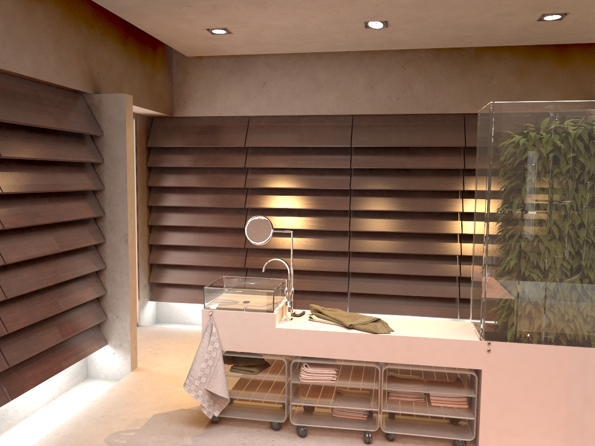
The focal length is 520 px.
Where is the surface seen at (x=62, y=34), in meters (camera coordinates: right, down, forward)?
(-1.50, -1.20, 3.28)

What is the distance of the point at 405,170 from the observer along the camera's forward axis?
4.62 metres

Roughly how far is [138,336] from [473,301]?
3.03 m

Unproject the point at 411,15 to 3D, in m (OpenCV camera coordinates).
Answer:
(0.75, -1.37, 3.39)

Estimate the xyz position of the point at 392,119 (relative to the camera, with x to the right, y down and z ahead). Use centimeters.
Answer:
(86, -94, 465)

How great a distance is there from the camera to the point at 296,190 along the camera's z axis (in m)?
4.82

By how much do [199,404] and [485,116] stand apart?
239 centimetres

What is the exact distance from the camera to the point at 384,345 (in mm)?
2726

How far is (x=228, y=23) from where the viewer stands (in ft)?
11.9

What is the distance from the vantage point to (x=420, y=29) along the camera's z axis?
146 inches

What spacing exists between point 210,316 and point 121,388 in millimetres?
1089

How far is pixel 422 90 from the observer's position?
4.52 metres

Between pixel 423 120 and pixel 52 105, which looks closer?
pixel 52 105

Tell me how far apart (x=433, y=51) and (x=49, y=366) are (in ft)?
12.6

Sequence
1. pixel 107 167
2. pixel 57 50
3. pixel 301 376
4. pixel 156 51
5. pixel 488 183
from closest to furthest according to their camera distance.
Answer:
1. pixel 488 183
2. pixel 301 376
3. pixel 57 50
4. pixel 107 167
5. pixel 156 51

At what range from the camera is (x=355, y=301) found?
188 inches

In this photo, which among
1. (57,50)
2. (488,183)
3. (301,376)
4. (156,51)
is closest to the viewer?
(488,183)

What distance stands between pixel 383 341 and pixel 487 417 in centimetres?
66

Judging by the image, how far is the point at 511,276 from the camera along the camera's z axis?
2578 mm

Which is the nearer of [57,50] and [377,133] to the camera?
[57,50]

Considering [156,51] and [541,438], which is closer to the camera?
[541,438]

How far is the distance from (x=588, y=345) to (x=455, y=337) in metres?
0.63

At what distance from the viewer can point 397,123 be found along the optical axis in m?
4.62
